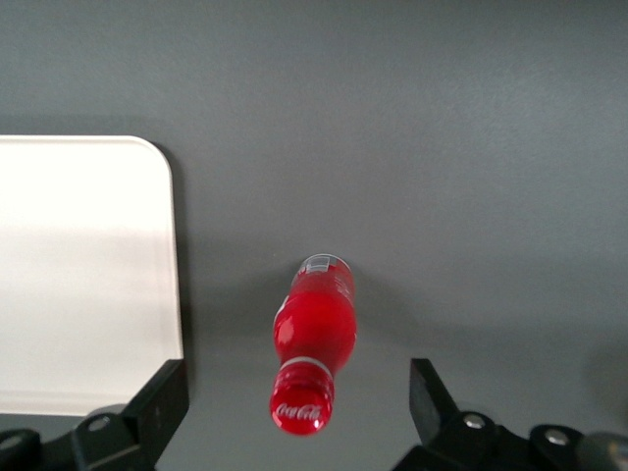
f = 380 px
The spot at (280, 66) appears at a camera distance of 31.6 cm.
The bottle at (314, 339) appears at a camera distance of 20.4 cm.
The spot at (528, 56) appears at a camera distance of 30.7 cm.
